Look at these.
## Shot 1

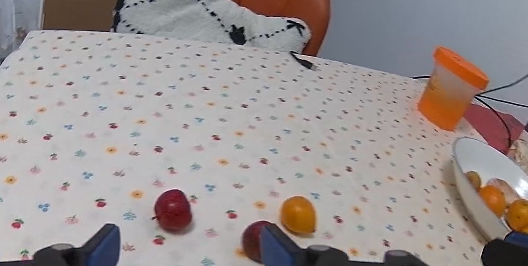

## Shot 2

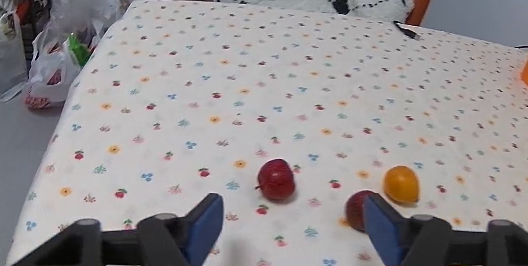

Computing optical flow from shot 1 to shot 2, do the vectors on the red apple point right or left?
right
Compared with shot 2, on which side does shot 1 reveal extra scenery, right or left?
right
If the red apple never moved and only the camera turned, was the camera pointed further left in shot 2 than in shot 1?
yes
